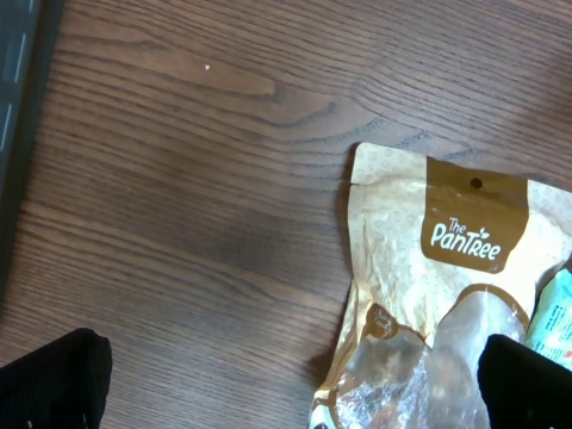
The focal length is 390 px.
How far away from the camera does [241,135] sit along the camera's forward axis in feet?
0.816

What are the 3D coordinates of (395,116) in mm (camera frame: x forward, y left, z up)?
(246, -69, 63)

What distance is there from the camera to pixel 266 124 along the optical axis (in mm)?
248

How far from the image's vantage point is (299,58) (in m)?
0.242

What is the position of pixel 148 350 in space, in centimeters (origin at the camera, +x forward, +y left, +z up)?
(27.2, 9.7, -9.6)

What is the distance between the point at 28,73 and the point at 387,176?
210 millimetres

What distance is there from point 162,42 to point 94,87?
0.052 metres

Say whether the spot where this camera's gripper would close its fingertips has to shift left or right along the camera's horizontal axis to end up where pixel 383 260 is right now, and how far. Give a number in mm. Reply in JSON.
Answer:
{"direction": "right", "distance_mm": 56}

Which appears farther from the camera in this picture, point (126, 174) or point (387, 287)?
point (126, 174)

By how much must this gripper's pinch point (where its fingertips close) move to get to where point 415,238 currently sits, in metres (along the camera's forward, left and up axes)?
(0.124, -0.073, 0.020)

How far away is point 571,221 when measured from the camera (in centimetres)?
24.7

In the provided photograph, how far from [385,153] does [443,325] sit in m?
0.110

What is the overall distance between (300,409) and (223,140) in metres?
0.197

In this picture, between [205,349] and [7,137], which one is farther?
[205,349]

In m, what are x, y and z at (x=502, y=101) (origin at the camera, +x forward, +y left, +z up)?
(0.243, -0.138, 0.072)

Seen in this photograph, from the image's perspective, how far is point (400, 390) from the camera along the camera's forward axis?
224mm

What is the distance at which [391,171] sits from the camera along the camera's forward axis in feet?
0.760

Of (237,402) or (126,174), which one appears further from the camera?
(237,402)

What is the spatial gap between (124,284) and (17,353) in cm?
9.5

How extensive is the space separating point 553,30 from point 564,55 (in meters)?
0.017

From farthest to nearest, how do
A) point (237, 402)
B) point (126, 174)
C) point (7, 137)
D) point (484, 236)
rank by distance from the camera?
1. point (237, 402)
2. point (126, 174)
3. point (484, 236)
4. point (7, 137)

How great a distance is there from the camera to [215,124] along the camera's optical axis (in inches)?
9.77

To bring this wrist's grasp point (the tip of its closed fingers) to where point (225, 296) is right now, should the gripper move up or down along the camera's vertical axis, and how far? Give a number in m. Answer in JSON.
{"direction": "down", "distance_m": 0.022}

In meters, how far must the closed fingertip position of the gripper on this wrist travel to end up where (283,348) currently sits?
0.185

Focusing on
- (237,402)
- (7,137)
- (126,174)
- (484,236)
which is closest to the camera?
(7,137)

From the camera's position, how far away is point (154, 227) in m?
0.259

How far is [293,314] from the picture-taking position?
0.266 m
